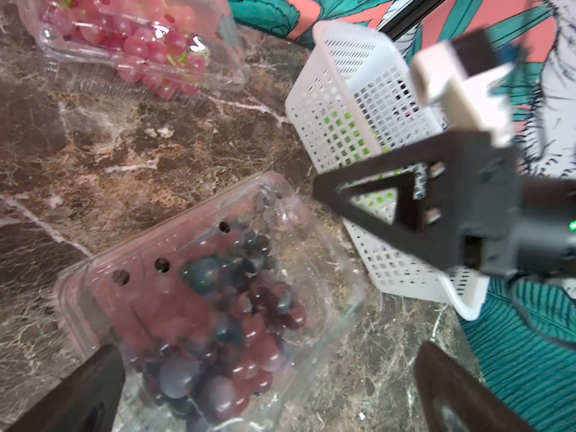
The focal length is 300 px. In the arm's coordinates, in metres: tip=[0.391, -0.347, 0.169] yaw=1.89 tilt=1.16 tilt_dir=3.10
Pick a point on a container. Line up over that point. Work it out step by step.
Container: at (126, 12)
Spot straight below the gripper: (122, 375)
Gap right in the picture ≈ -0.070 m
Gap up in the picture ≈ 0.214 m
Picture right, in the arm's axes = (cos(yaw), sin(yaw)) = (cos(1.89), sin(1.89)) = (-0.314, 0.949)
Picture up, in the arm's axes = (-sin(yaw), cos(yaw)) = (-0.949, -0.314)
Move = gap right × picture right + gap up × picture up = -0.070 × (-0.314, 0.949) + 0.214 × (-0.949, -0.314) = (-0.181, -0.134) m
Goal = tip + move = (0.391, -0.347) + (-0.181, -0.134) = (0.210, -0.481) m
Distance to move = √((-0.181)² + (-0.134)²) = 0.225 m
Lined up already (within 0.02 m)? 0.225 ≥ 0.02, so no
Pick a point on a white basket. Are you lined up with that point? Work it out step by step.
White basket: at (354, 114)
Spot straight below the gripper: (122, 375)
Gap right in the picture ≈ 0.154 m
Gap up in the picture ≈ 0.228 m
Picture right, in the arm's axes = (cos(yaw), sin(yaw)) = (cos(1.89), sin(1.89)) = (-0.314, 0.949)
Picture up, in the arm's axes = (-sin(yaw), cos(yaw)) = (-0.949, -0.314)
Move = gap right × picture right + gap up × picture up = 0.154 × (-0.314, 0.949) + 0.228 × (-0.949, -0.314) = (-0.265, 0.075) m
Goal = tip + move = (0.391, -0.347) + (-0.265, 0.075) = (0.126, -0.272) m
Distance to move = √((-0.265)² + 0.075²) = 0.275 m
Lined up (within 0.02 m)? 0.275 ≥ 0.02, so no
